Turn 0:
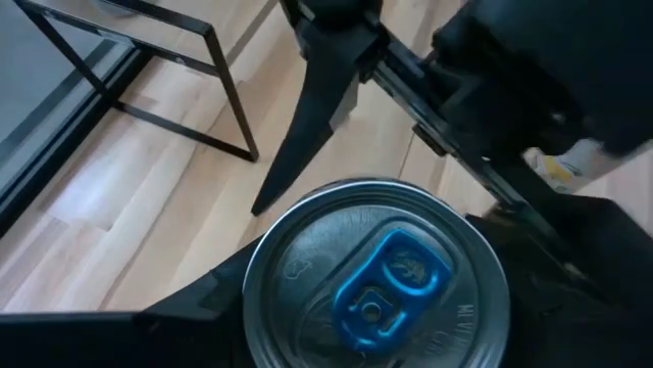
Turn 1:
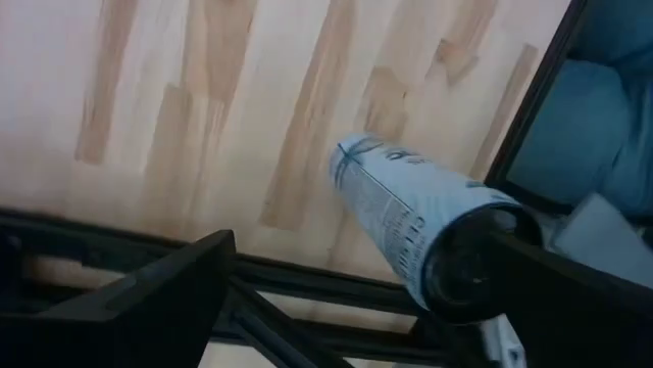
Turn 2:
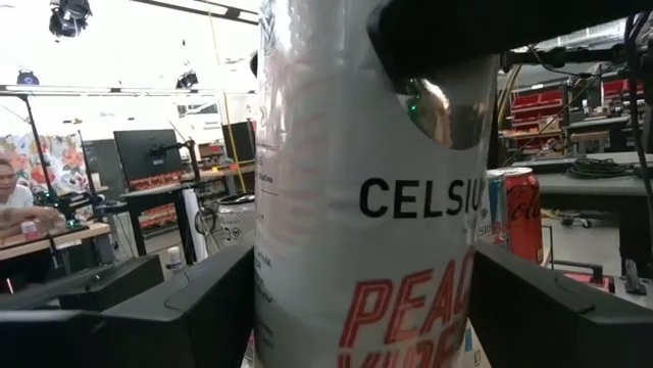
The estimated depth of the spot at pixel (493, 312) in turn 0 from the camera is 6.9 centimetres.
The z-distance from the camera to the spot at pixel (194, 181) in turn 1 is 24.2 centimetres.
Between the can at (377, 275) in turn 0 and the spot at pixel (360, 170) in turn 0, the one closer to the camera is the can at (377, 275) in turn 0.
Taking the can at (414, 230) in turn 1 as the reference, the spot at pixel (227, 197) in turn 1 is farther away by 11.7 centimetres.
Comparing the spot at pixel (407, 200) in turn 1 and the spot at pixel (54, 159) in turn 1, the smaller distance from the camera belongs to the spot at pixel (407, 200) in turn 1.
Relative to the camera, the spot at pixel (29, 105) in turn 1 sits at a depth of 20.2 centimetres.
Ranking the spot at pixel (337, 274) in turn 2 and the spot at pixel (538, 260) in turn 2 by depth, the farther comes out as the spot at pixel (538, 260) in turn 2.
